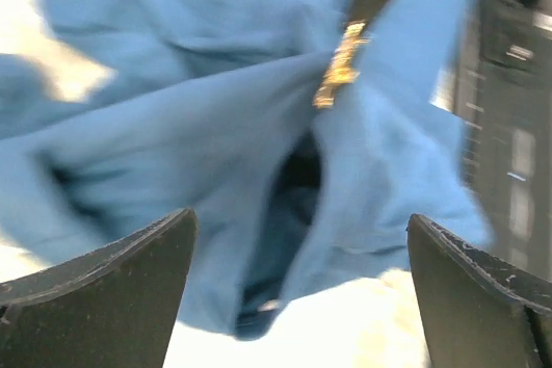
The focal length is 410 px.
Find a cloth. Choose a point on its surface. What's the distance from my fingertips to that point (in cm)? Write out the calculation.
Where the fingertips would meet: pixel (300, 221), depth ≈ 14.9 cm
Cloth: pixel (215, 19), depth ≈ 37.5 cm
Ahead = object depth − fingertip depth = 37.5 − 14.9 = 22.6 cm
Right of the fingertips ≈ -8.7 cm
Down from the fingertips ≈ -16.0 cm
Distance = √(ahead² + right² + down²) = √(22.6² + (-8.7)² + (-16.0)²) = 29.0 cm
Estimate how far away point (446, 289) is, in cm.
10.4
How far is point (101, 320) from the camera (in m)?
0.085
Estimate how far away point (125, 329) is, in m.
0.096
